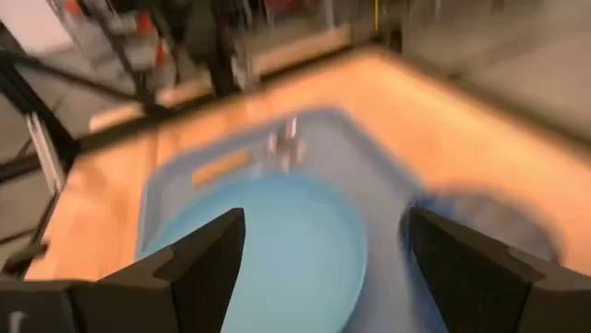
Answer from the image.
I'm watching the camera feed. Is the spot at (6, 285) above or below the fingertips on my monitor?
In the photo, the spot at (6, 285) is below the fingertips.
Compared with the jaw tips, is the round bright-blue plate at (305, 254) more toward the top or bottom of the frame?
The round bright-blue plate at (305, 254) is closer to the bottom edge than the jaw tips.
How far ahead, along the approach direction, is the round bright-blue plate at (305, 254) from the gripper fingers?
About 173 millimetres along the axis.
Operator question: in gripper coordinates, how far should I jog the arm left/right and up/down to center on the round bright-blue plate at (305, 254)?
The gripper should go 2 millimetres left and 146 millimetres down.
